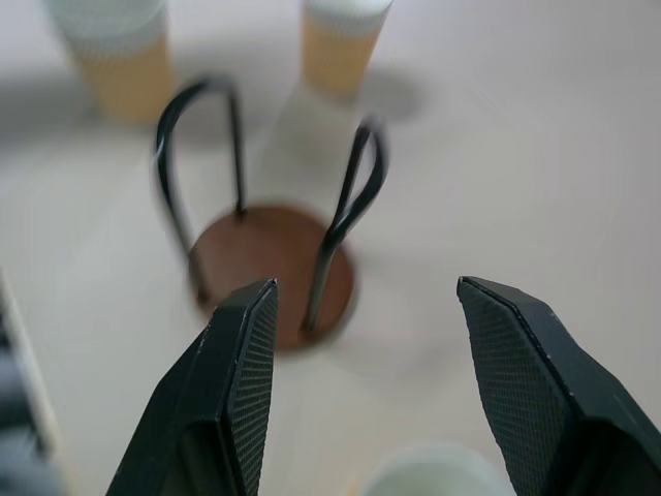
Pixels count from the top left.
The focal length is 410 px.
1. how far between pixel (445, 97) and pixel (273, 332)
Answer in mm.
353 millimetres
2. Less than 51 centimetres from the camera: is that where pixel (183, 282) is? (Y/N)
Y
